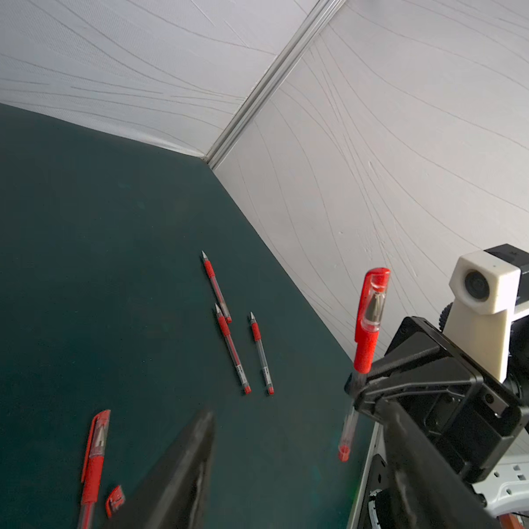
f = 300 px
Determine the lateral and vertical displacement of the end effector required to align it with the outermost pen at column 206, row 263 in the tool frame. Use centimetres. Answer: left by 15.5, then down by 15.0
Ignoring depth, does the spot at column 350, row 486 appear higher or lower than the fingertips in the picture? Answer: lower
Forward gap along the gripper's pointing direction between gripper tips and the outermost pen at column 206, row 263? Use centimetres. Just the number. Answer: 38.1
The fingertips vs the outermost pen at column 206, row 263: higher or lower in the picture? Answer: lower
